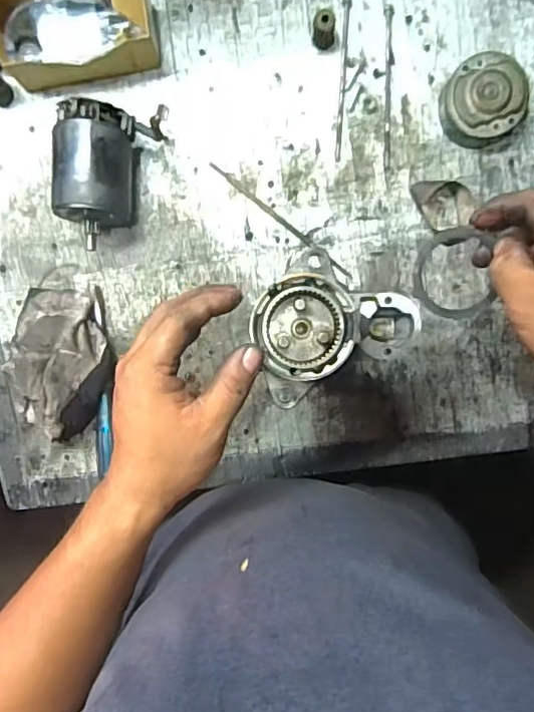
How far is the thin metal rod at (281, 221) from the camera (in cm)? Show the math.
Edges: (209, 162), (350, 276)
True size ≈ 18.2 cm
Size in the image = √((350 − 209)² + (276 − 162)²) = 181 px
Focal length ≈ 570 px
Depth = focal length × true size ÷ size in the image = 570 × 18.2 ÷ 181 = 57.3 cm
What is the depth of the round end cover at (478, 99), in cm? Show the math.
Edges: (484, 51), (484, 147)
True size ≈ 8.9 cm
Size in the image = 147 − 51 = 96 px
Depth = focal length × true size ÷ size in the image = 570 × 8.9 ÷ 96 = 52.8 cm
